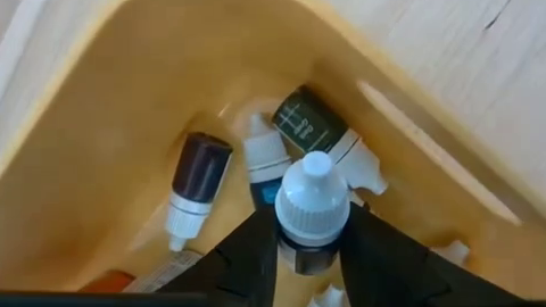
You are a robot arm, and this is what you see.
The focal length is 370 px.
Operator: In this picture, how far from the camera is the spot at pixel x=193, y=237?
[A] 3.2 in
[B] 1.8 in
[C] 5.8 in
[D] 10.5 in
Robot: [C]
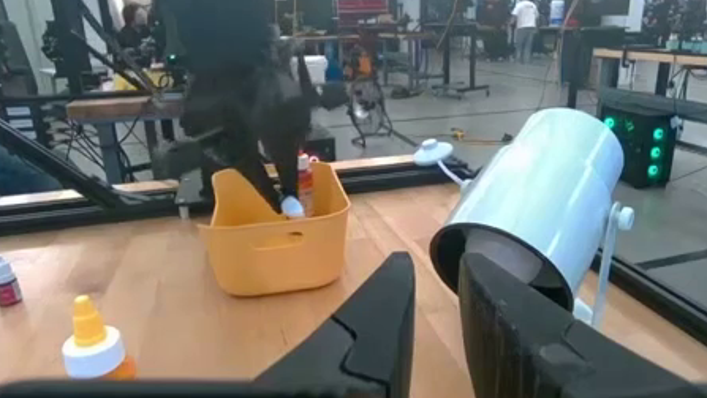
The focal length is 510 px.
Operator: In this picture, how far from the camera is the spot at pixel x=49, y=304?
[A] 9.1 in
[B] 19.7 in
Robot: [B]
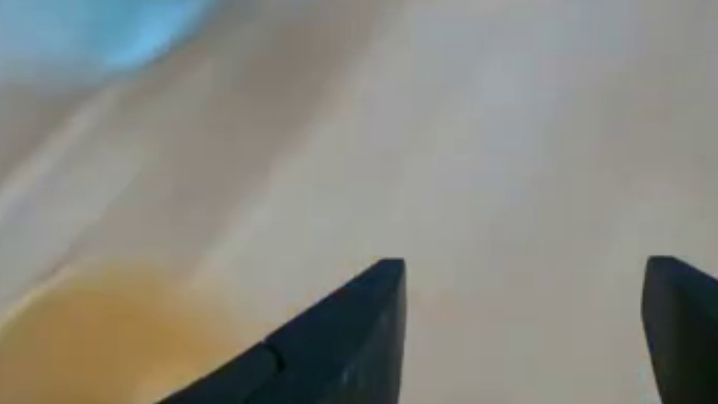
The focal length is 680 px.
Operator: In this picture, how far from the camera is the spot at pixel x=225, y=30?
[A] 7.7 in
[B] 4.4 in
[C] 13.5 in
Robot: [C]
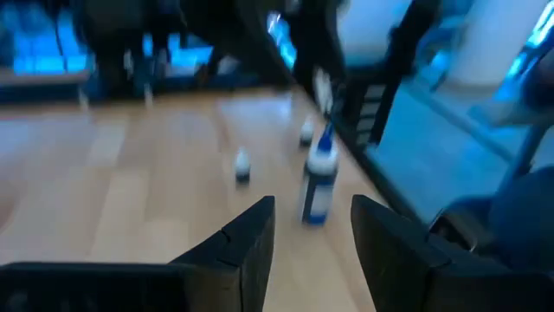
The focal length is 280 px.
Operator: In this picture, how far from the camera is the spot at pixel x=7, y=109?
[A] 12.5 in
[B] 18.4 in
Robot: [B]
